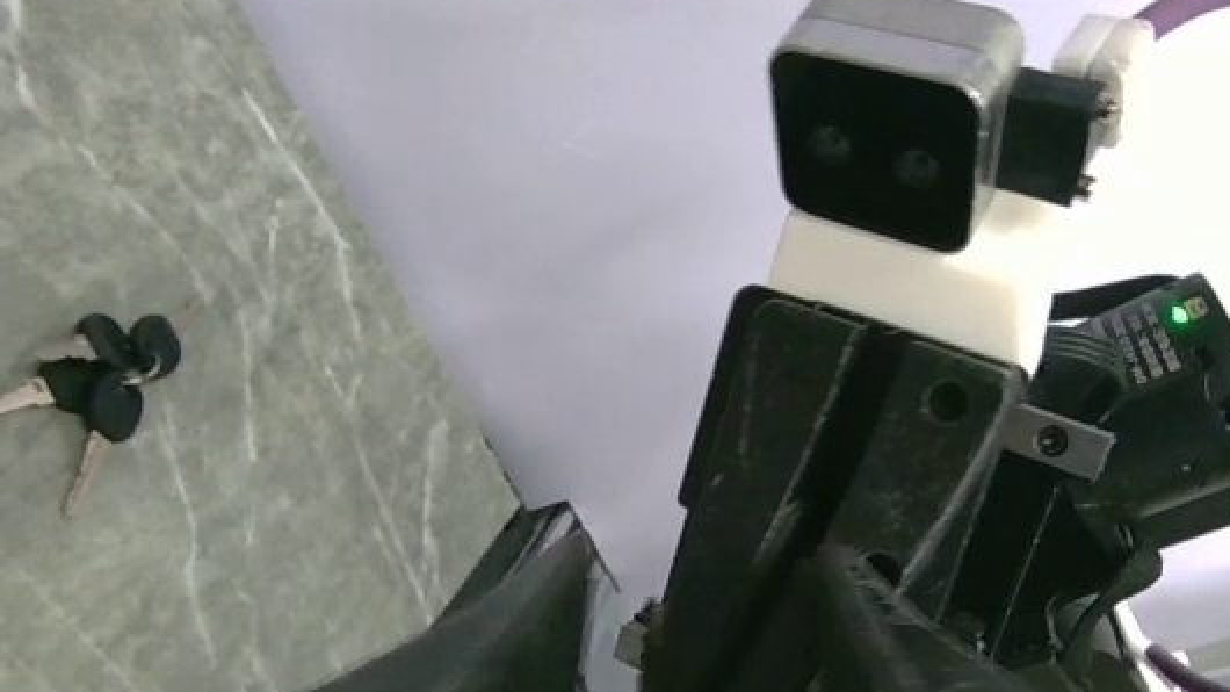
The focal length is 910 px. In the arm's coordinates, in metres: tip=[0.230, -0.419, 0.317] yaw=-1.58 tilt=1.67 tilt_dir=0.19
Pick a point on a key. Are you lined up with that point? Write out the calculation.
Key: at (117, 402)
Going straight down, the gripper lands: left of the image
Gap right in the image: about -0.013 m, ignoring height (the point only appears right of the landing spot because of the viewpoint)
Gap up in the image: about 0.203 m
Image right, in the arm's axes = (cos(yaw), sin(yaw)) = (cos(-1.58), sin(-1.58)) = (-0.009, -1.000)
Image up, in the arm's axes = (-sin(yaw), cos(yaw)) = (1.000, -0.009)
Move = gap right * image right + gap up * image up = -0.013 * (-0.009, -1.000) + 0.203 * (1.000, -0.009) = (0.203, 0.011) m
New position = tip + move = (0.230, -0.419) + (0.203, 0.011) = (0.433, -0.408) m
Distance to move = sqrt(0.203^2 + 0.011^2) = 0.203 m
Lined up (within 0.02 m)? 0.203 >= 0.02, so no
